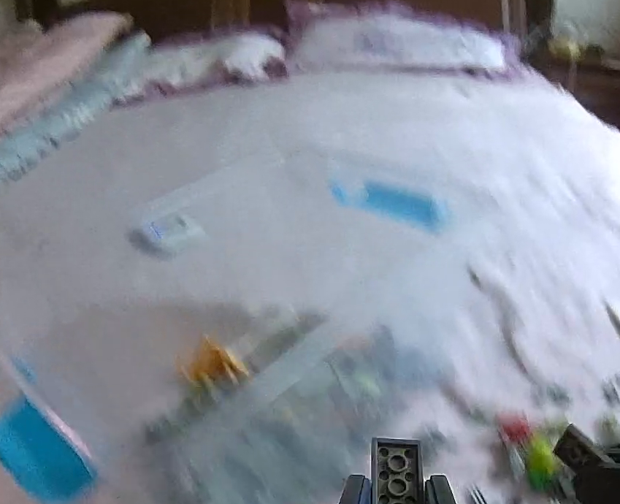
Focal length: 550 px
Prompt: How far apart, point to point, are the surface at (x=0, y=78) and the surface at (x=124, y=80)? Reply in plain English.
Response: Somewhere around 40 cm.

Prompt: Give me the range from the camera to the surface at (x=224, y=412). Reply in plain English.
Response: About 36 cm.

Prompt: Report the depth value at the surface at (x=204, y=60). Reply in plain English.
Response: 161 cm from the camera.

Prompt: What is the depth value of the surface at (x=263, y=320)? Reply in plain English.
Response: It's 47 cm away.

Prompt: Work out how far the surface at (x=59, y=90) is from the camera's viewpoint. Reply in plain English.
Response: I'd say 134 cm.

Prompt: how far away is the surface at (x=0, y=78) from the camera in this shot
Reply in plain English.
Response: 132 cm, roughly.

Prompt: Q: distance between the surface at (x=224, y=412) and the surface at (x=59, y=90)? Reply in plain English.
Response: The distance is about 130 cm.

